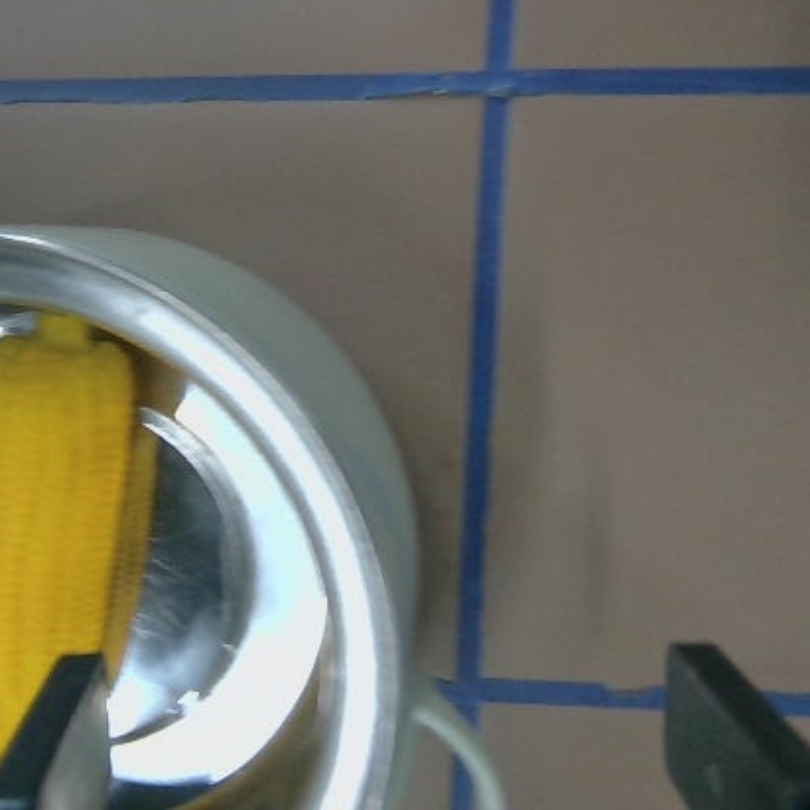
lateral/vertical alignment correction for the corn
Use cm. left 9.1, then up 0.3
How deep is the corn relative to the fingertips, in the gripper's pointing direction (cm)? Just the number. 11.8
